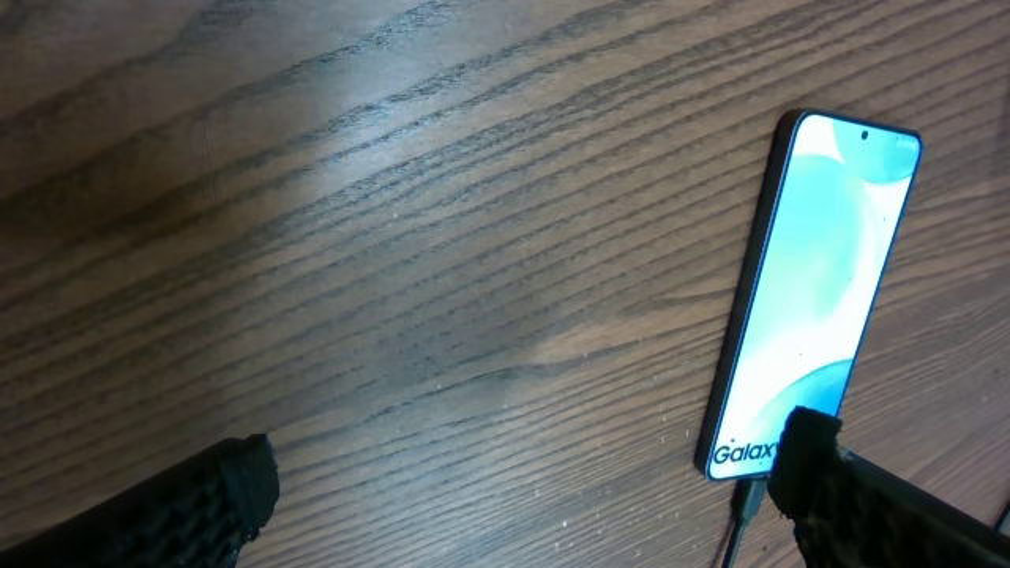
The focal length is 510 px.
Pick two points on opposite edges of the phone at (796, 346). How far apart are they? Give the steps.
Physical span ≈ 15.6 cm
Opposite edges: (765, 474), (854, 119)
Span in pixels = √((854 - 765)² + (474 - 119)²) = 366 px
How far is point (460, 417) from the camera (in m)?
0.18
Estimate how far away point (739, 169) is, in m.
0.19
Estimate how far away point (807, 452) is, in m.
0.09
